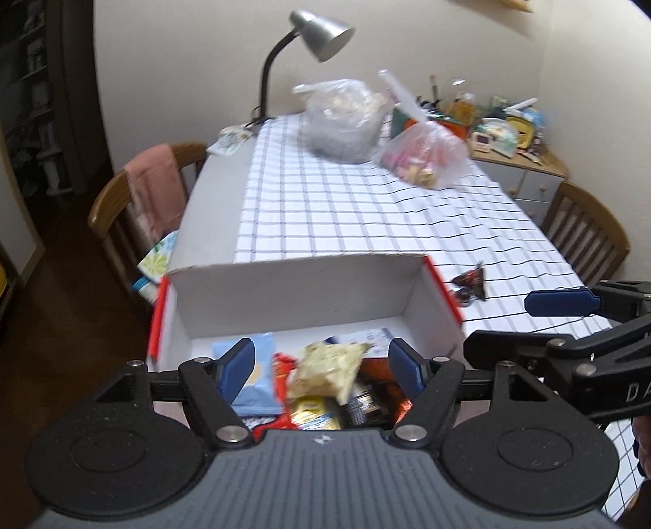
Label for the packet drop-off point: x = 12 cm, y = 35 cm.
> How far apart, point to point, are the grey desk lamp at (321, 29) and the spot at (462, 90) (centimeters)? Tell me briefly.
About 69.5cm apart.
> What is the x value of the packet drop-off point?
The x value of the packet drop-off point is 12 cm.
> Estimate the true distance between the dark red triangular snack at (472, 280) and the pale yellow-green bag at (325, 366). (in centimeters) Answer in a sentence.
I get 28.3cm.
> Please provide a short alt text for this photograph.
A robotic gripper is positioned in front of an open box of colourful packets on a table.
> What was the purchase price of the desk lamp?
The photo cannot show that.
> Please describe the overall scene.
A table partly covered by a white cloth with a dark grid pattern holds an open box of assorted packets, two plastic bags and a desk lamp. Wooden chairs stand on either side, and a cabinet crowded with small items is in the far corner. Black gripper parts occupy the foreground.
